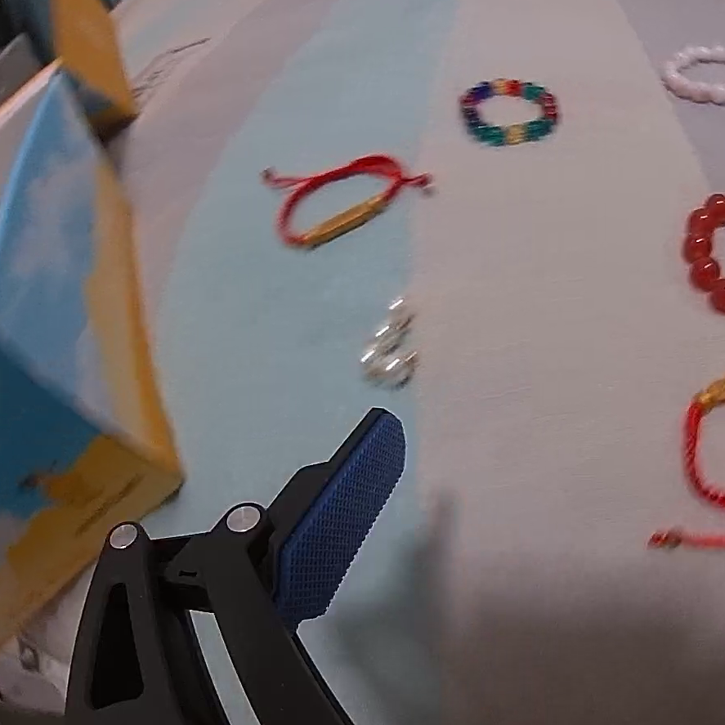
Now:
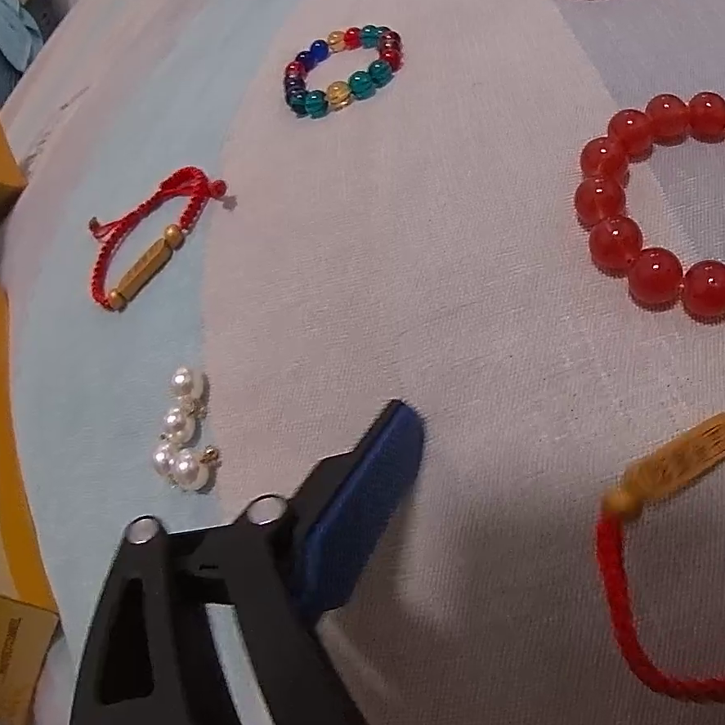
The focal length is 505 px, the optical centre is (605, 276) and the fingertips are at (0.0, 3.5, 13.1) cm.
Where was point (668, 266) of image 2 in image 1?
out of view
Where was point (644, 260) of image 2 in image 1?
[720, 284]
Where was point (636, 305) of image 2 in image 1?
[714, 308]
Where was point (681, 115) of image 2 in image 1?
out of view
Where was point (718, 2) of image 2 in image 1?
out of view
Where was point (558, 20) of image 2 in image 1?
[671, 114]
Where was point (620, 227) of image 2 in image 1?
[709, 264]
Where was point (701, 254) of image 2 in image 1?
out of view
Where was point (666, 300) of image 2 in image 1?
out of view
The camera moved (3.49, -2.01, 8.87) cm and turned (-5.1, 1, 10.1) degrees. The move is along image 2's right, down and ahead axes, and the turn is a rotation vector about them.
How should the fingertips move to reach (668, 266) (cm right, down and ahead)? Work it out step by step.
In image 1: out of view, so can't triangulate
Estimated depth ≈ 12.1 cm
Right of the camera = (x − centre x) × depth ÷ focal length = (668 − 605) × 12.1 ÷ 505 = 1.5 cm
Down from the camera = (y − centre y) × depth ÷ focal length = (266 − 276) × 12.1 ÷ 505 = -0.2 cm
From the fingertips = (right, down, depth) − fingertips = (1.5, -0.2, 12.1) − (0.0, 3.5, 13.1) = (1.5, -3.7, -1.0) cm
Between the fingers? no
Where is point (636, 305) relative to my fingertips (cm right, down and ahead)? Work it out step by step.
In image 1: (714, 308)
Lens distortion: small
Corrected for the turn = (714, 308) rotated by (5.1, -1, -10.1) degrees = (705, 244)
Shift in x = 705 − 636 = 69 px
Pixels from centre = 705 − 605 = 100 px
Depth = (focal length × move right − pixels from centre × move ahead) ÷ shift = (505 × 3.49 − 100 × 8.87) ÷ 69 = (1762.45 − 887) ÷ 69 = 875.45 ÷ 69 = 12.7 cm
Right of the camera = (x − centre x) × depth ÷ focal length = (636 − 605) × 12.7 ÷ 505 = 0.8 cm
Down from the camera = (y − centre y) × depth ÷ focal length = (305 − 276) × 12.7 ÷ 505 = 0.7 cm
From the fingertips = (right, down, depth) − fingertips = (0.8, 0.7, 12.7) − (0.0, 3.5, 13.1) = (0.8, -2.8, -0.4) cm
Between the fingers? no
